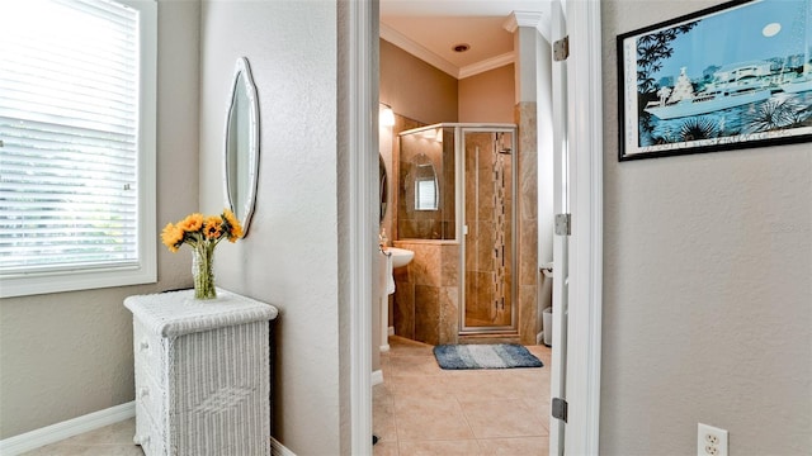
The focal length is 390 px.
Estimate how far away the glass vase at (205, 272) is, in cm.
193.2
